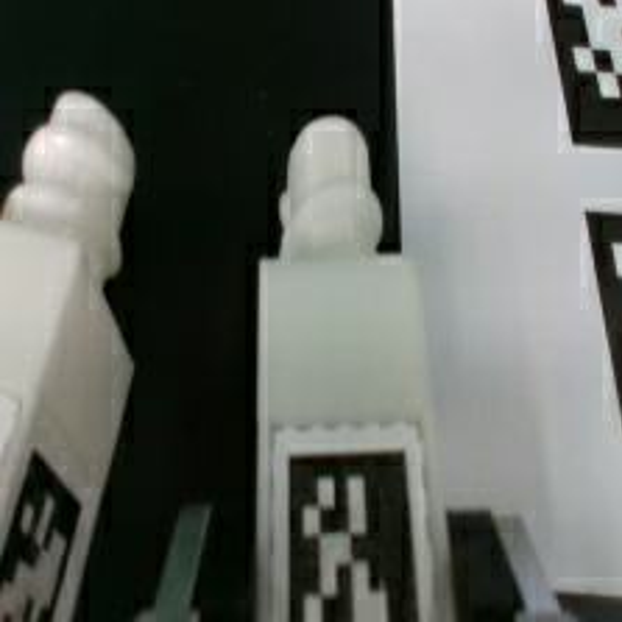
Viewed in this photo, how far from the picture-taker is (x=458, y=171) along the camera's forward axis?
129 mm

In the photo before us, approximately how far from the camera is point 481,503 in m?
0.100

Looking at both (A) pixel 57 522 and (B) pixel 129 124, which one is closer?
(A) pixel 57 522

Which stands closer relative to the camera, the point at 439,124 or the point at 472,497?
the point at 472,497

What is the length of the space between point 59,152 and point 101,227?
1.2cm

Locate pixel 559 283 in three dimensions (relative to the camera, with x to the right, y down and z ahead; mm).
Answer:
(66, -4, 117)

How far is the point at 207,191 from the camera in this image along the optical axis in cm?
12.6

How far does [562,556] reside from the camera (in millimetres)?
97

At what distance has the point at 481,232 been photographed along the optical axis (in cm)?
12.2

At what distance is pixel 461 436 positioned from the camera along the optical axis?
0.105 m

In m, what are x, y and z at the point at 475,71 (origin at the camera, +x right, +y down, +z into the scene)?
(0.053, -0.043, 0.141)

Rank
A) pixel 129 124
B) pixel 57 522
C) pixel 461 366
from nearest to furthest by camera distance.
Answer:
pixel 57 522, pixel 461 366, pixel 129 124

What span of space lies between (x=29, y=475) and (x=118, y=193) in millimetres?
41

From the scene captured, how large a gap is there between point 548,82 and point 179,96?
0.116 m

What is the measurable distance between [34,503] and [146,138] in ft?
0.234

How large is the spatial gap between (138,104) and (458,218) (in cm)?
9.8

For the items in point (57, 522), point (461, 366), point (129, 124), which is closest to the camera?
point (57, 522)

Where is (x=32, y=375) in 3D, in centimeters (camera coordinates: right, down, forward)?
(-4.8, 0.6, 7.8)

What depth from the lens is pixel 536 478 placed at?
0.335ft

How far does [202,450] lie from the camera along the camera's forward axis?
104 mm

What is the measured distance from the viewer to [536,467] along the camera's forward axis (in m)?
0.103

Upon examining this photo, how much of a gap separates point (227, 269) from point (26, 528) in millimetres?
56

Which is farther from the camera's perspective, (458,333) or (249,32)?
(249,32)
